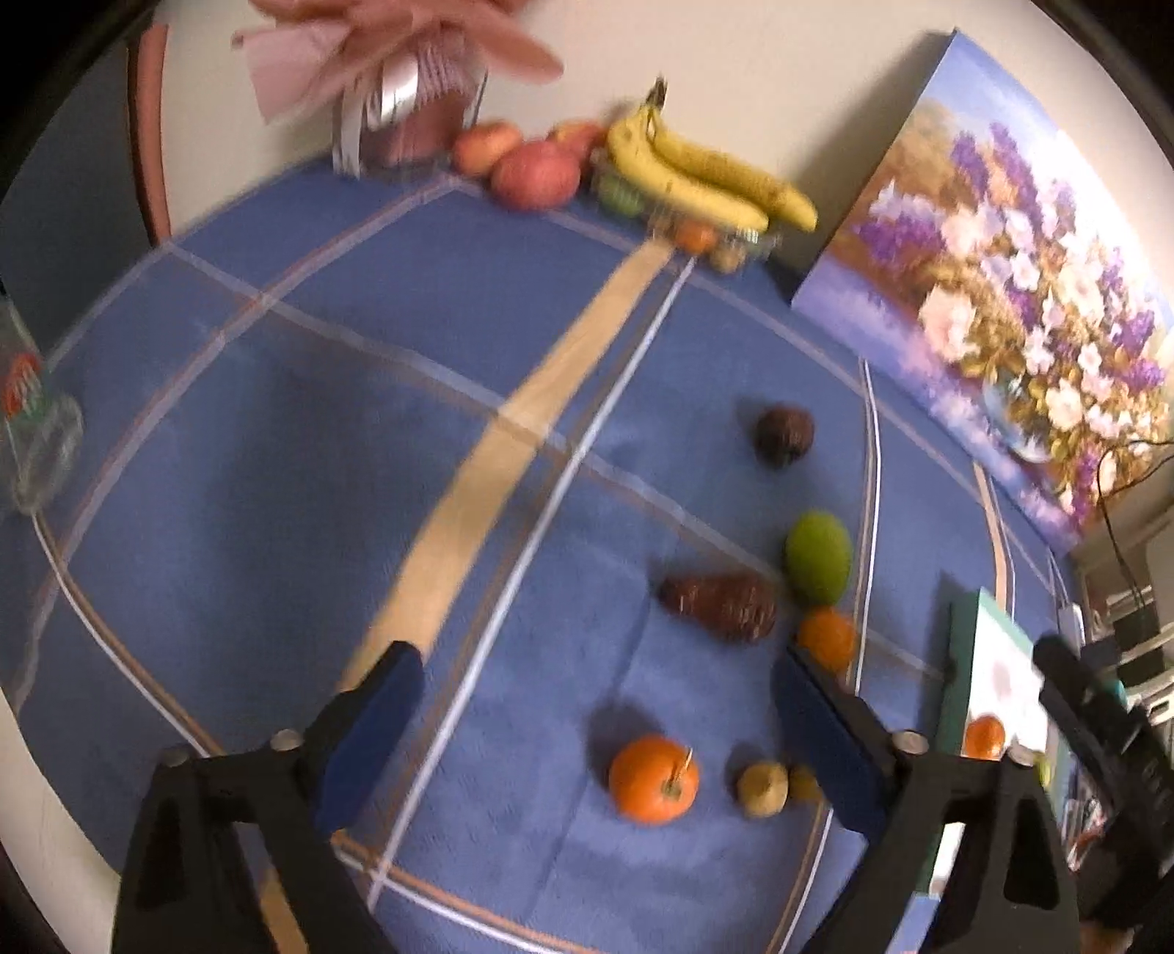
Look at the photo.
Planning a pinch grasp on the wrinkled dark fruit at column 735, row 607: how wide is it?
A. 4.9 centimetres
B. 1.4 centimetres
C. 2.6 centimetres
C
